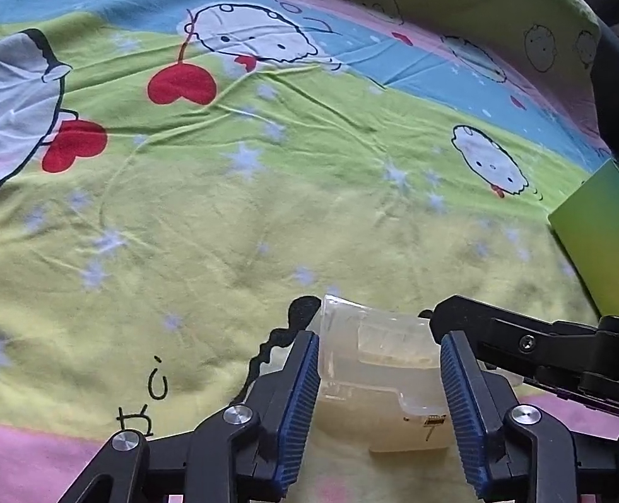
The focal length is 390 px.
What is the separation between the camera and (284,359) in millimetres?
136

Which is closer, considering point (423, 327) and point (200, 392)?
point (200, 392)

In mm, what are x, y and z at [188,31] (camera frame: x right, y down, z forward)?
(-93, -153, 237)

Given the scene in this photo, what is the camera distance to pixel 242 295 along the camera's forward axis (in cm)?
14.7

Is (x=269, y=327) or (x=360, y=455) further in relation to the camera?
(x=269, y=327)

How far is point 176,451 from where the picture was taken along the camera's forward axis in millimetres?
77

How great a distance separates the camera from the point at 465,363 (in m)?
0.095

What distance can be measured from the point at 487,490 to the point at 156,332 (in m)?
0.112

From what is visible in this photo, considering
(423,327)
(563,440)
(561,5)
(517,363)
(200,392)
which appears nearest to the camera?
(563,440)

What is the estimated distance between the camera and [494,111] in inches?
13.81

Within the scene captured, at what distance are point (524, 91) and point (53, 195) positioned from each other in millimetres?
544

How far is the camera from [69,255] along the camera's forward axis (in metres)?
0.130

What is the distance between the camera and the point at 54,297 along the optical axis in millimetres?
120

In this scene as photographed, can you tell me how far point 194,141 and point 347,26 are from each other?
0.240 metres

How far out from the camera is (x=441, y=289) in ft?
0.599

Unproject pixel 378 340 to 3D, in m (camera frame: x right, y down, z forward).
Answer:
(0.025, 0.033, 0.140)

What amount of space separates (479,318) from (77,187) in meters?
0.166

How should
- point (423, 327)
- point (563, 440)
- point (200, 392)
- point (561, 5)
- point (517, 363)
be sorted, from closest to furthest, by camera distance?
point (563, 440), point (517, 363), point (200, 392), point (423, 327), point (561, 5)

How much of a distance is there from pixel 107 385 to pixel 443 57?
444 mm

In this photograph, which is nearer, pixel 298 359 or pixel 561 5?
pixel 298 359

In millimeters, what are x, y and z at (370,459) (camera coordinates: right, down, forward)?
(19, 73, 121)

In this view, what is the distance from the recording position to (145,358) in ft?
0.397
